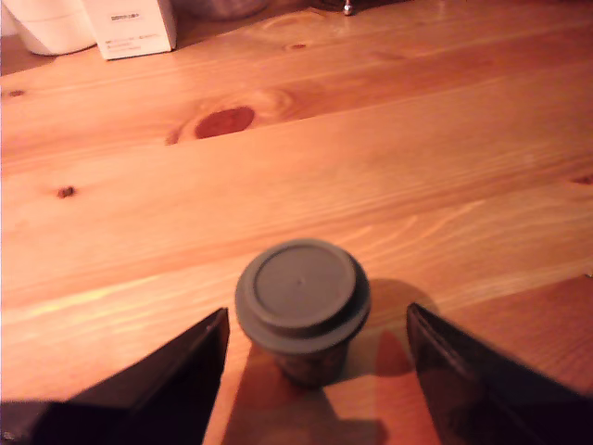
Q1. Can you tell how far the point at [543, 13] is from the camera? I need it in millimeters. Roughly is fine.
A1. roughly 318mm

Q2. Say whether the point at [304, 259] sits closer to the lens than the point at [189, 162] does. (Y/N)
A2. Y

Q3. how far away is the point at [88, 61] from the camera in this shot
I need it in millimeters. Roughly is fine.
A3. roughly 326mm

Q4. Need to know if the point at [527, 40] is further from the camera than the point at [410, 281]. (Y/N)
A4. Y

